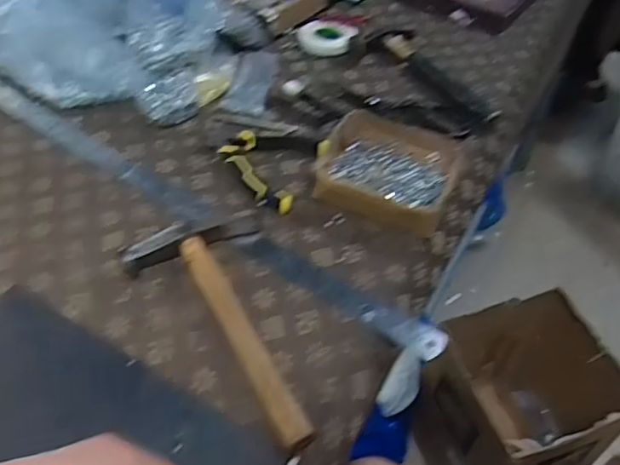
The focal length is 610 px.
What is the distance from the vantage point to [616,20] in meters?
1.711

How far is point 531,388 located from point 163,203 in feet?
2.686

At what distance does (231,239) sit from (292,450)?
0.222 m

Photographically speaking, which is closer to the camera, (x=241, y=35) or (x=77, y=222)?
(x=77, y=222)

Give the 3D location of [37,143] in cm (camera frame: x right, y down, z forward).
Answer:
(-30.6, -10.0, 68.4)

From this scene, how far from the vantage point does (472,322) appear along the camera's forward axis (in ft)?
3.867

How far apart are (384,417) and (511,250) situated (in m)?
0.853

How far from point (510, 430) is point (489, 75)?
0.715m

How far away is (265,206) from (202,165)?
0.094 m

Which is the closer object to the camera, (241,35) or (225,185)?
(225,185)

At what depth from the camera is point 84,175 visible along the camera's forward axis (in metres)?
0.650

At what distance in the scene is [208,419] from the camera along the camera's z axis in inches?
18.40

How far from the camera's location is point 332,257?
1.946ft

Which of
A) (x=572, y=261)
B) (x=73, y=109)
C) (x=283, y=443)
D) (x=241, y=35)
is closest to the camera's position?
(x=283, y=443)

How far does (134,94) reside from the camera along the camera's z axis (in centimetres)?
73.3

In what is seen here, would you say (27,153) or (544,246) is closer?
(27,153)

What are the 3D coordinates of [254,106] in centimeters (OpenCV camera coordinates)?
(-6.8, -15.3, 74.6)

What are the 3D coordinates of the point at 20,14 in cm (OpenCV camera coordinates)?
(-30.9, -23.3, 65.4)

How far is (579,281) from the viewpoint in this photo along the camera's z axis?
1473 mm

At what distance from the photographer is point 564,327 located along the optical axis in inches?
40.35

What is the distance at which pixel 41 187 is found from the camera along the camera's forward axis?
0.632m

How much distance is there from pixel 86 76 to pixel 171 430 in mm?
463

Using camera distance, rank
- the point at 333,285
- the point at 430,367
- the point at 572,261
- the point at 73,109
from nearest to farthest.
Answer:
1. the point at 333,285
2. the point at 73,109
3. the point at 430,367
4. the point at 572,261
